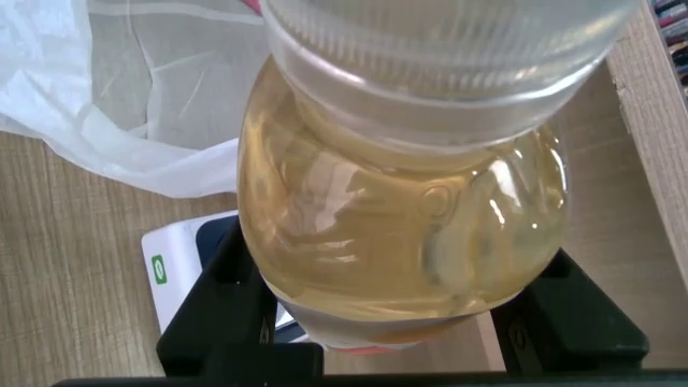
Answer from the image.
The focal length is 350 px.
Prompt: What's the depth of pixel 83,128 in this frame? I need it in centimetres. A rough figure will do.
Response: 16 centimetres

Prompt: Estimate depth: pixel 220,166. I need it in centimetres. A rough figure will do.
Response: 20 centimetres

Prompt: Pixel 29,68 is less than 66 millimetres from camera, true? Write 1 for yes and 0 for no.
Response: 0

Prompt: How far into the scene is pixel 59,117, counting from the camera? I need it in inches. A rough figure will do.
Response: 6 inches

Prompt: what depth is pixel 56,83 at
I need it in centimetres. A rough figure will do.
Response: 14 centimetres

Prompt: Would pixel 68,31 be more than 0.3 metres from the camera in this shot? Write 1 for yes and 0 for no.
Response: 0

